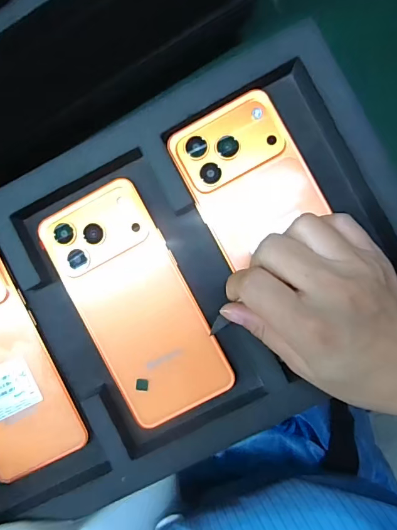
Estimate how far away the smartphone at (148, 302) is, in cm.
27.8
